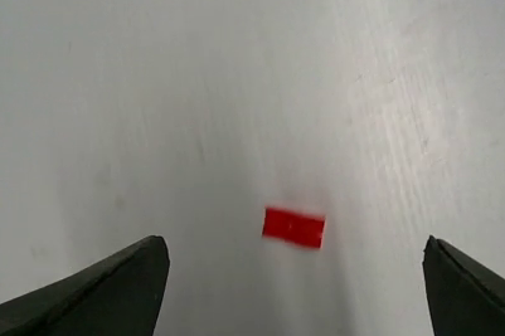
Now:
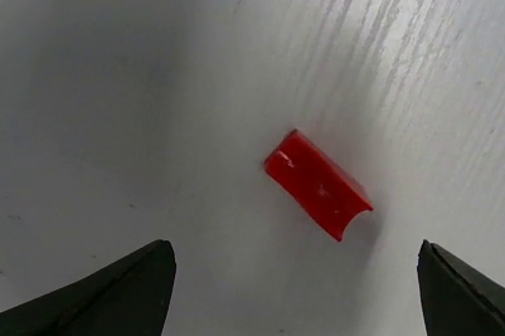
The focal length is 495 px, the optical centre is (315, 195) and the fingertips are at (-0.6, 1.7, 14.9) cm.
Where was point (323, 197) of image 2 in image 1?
[292, 228]
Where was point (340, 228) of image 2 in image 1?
[316, 241]
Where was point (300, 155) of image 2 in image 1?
[274, 215]
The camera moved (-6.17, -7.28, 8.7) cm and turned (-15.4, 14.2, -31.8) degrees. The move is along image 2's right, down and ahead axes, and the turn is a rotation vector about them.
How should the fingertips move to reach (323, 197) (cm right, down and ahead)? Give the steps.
Same point in image 1: (292, 228)
Lens distortion: small
With the camera's turn undone = (292, 228) rotated by (15.4, -14.2, 31.8) degrees = (192, 45)
Disparity in y = 45 - 197 = -152 px
Pixels from centre = 45 - 195 = -150 px
Depth = (focal length * move down - pixels from centre * move ahead) / disparity = (495 * (-7.28) - (-150) * 8.7) / (-152) = (-3603.6 - (-1305)) / (-152) = -2298.6 / (-152) = 15.1 cm
Right of the camera = (x - centre x) * depth / focal length = (323 - 315) * 15.1 / 495 = 0.2 cm
Down from the camera = (y - centre y) * depth / focal length = (197 - 195) * 15.1 / 495 = 0.1 cm
From the fingertips = (right, down, depth) - fingertips = (0.2, 0.1, 15.1) - (-0.6, 1.7, 14.9) = (0.8, -1.6, 0.2) cm
Is that point where the fingertips would close? maybe
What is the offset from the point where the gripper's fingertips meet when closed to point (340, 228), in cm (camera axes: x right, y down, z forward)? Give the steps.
Same point in image 1: (316, 241)
Lens distortion: small
With the camera's turn undone = (316, 241) rotated by (15.4, -14.2, 31.8) degrees = (207, 71)
Disparity in y = 71 - 228 = -157 px
Pixels from centre = 71 - 195 = -124 px
Depth = (focal length * move down - pixels from centre * move ahead) / disparity = (495 * (-7.28) - (-124) * 8.7) / (-157) = (-3603.6 - (-1078.8)) / (-157) = -2524.8 / (-157) = 16.1 cm
Right of the camera = (x - centre x) * depth / focal length = (340 - 315) * 16.1 / 495 = 0.8 cm
Down from the camera = (y - centre y) * depth / focal length = (228 - 195) * 16.1 / 495 = 1.1 cm
From the fingertips = (right, down, depth) - fingertips = (0.8, 1.1, 16.1) - (-0.6, 1.7, 14.9) = (1.4, -0.6, 1.2) cm
Is that point where the fingertips would close? maybe
